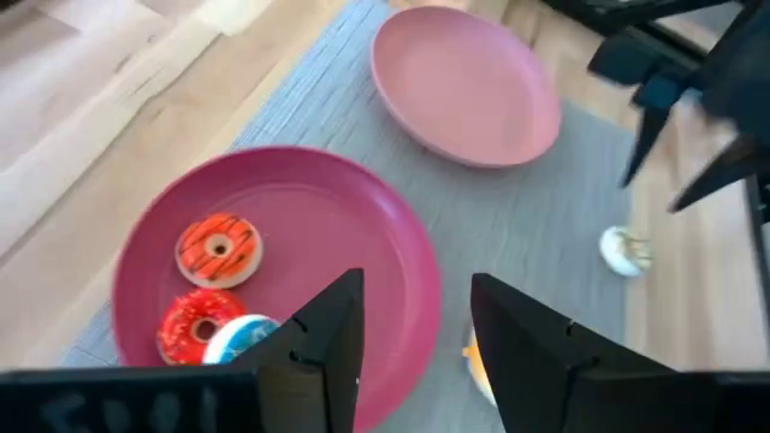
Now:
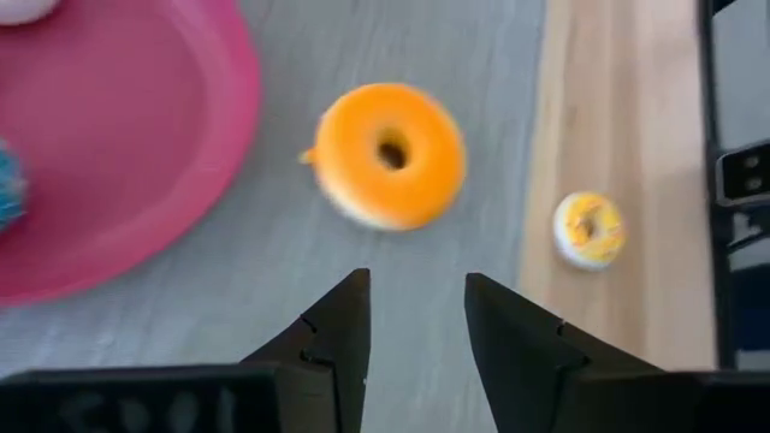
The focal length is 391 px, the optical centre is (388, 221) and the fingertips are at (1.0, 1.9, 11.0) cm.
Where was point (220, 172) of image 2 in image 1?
[401, 356]
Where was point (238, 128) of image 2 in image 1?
[423, 327]
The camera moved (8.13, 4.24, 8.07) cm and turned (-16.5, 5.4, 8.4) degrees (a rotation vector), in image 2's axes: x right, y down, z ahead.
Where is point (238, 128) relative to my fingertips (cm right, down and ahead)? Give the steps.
In image 1: (423, 327)
Lens distortion: small
With the camera's turn undone = (423, 327) rotated by (16.5, -5.4, -8.4) degrees = (392, 209)
Parallax in x = 392 − 238 = 154 px
Pixels from centre = 392 − 388 = 4 px
Depth = (focal length × move right − pixels from centre × move ahead) / parallax = (391 × 8.13 − 4 × 8.07) / 154 = (3178.83 − 32.28) / 154 = 3146.55 / 154 = 20.4 cm
Right of the camera = (x − centre x) × depth / focal length = (238 − 388) × 20.4 / 391 = -7.8 cm
Down from the camera = (y − centre y) × depth / focal length = (128 − 221) × 20.4 / 391 = -4.9 cm
Offset = (right, down, depth) − fingertips = (-7.8, -4.9, 20.4) − (1.0, 1.9, 11.0) = (-8.8, -6.8, 9.4) cm
Between the fingers? no
